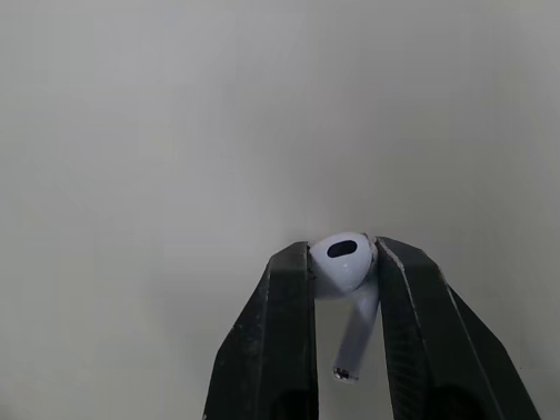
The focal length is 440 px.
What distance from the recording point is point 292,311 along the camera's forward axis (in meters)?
0.07

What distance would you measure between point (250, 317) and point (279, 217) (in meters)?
0.04

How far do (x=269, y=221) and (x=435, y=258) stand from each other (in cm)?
4.0

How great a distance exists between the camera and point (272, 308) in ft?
0.23

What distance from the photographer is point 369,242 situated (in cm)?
9.4

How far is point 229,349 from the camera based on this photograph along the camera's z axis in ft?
0.22

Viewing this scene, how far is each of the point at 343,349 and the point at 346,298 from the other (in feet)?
0.04

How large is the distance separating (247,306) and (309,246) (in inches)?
1.21

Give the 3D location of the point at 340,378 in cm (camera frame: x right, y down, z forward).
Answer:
(1.4, 3.8, 9.7)

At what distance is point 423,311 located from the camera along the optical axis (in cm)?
6.7

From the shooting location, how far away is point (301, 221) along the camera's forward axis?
105 millimetres

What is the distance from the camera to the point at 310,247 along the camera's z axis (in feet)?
0.32

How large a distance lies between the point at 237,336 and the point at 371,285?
1.40 inches

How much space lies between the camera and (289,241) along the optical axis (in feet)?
0.35

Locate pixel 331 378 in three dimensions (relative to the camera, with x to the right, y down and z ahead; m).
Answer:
(0.012, 0.040, 0.102)

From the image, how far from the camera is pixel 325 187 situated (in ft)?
0.34

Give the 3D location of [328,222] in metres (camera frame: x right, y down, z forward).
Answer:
(0.012, 0.003, 0.104)
